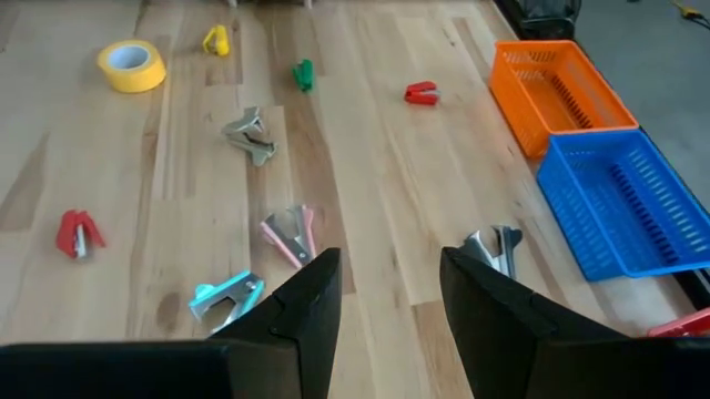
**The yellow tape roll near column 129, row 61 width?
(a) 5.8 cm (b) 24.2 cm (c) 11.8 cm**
a

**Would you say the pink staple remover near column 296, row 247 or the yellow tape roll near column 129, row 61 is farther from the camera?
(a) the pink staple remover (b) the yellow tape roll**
b

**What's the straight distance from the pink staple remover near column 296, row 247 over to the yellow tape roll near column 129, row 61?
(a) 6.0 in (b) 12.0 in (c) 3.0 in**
b

